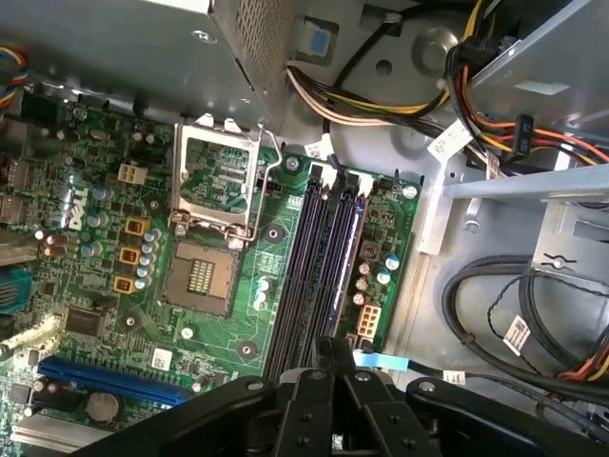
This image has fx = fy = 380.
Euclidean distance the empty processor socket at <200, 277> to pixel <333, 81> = 0.146m.
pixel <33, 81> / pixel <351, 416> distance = 0.237m.
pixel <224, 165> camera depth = 0.227m.
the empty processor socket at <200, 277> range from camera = 0.232m.
